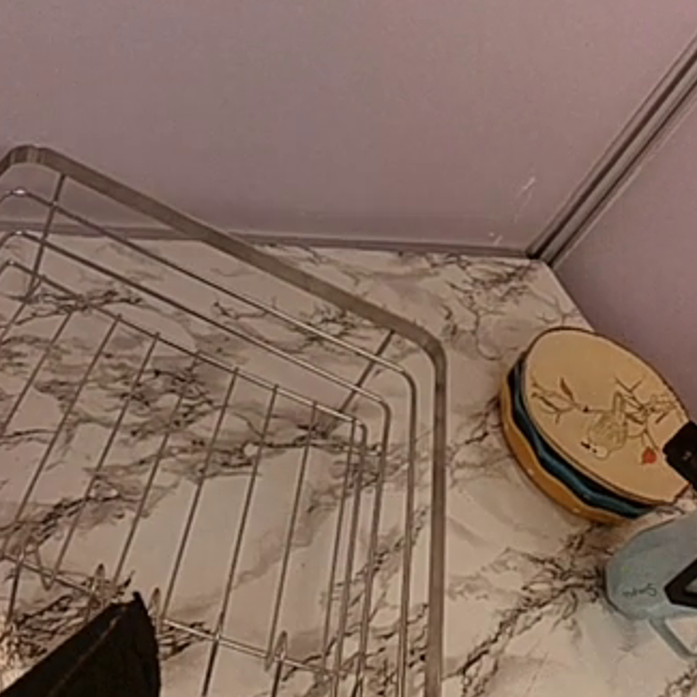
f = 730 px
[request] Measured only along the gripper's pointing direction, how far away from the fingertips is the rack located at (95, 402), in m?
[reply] Approximately 0.29 meters.
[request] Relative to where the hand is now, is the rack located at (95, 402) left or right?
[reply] Left.
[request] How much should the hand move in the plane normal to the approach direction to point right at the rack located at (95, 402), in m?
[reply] 0.22 meters left and 0.17 meters down.
